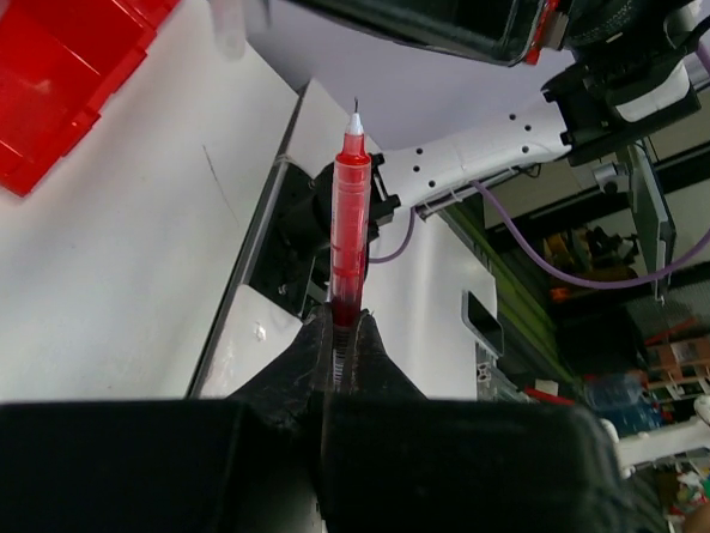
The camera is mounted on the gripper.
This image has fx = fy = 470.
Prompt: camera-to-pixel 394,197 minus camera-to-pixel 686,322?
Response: -3.39 meters

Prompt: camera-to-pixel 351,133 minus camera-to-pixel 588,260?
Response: -4.24 meters

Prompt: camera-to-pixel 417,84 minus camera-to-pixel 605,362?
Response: -3.30 meters

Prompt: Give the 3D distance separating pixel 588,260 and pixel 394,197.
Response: 4.44 meters

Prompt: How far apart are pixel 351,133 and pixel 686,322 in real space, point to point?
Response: 4.70 meters

